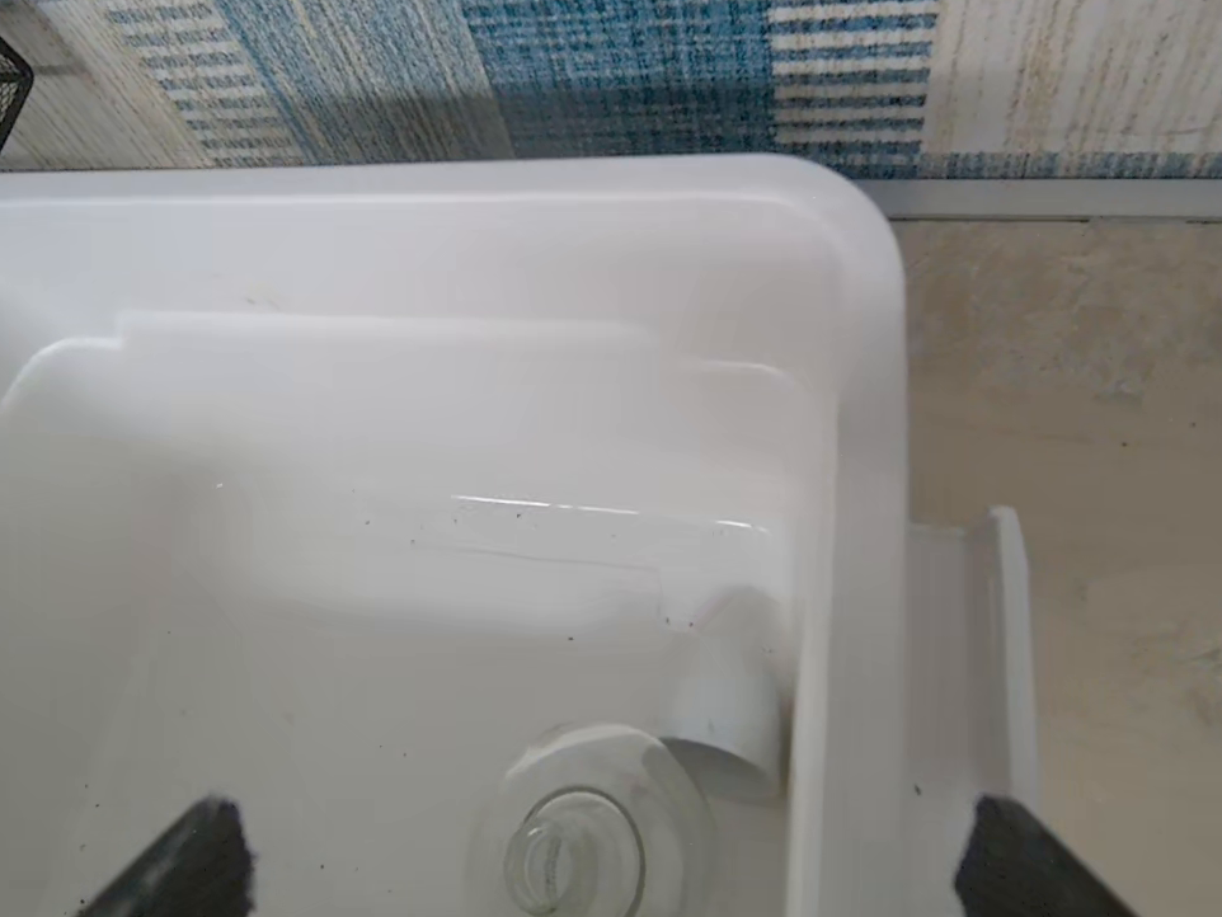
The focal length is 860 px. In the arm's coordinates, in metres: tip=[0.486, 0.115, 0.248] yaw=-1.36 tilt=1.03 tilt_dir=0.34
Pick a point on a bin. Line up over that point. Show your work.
Bin: at (324, 189)
Spot straight below the gripper: (748, 910)
Gap right in the image ≈ -0.086 m
Gap up in the image ≈ 0.156 m
Image right, in the arm's axes = (cos(yaw), sin(yaw)) = (cos(-1.36), sin(-1.36)) = (0.209, -0.978)
Image up, in the arm's axes = (-sin(yaw), cos(yaw)) = (0.978, 0.209)
Move = gap right × image right + gap up × image up = -0.086 × (0.209, -0.978) + 0.156 × (0.978, 0.209) = (0.135, 0.117) m
New position = tip + move = (0.486, 0.115) + (0.135, 0.117) = (0.621, 0.232) m
Distance to move = √(0.135² + 0.117²) = 0.179 m
Lined up before moving (within 0.02 m)? 0.179 ≥ 0.02, so no
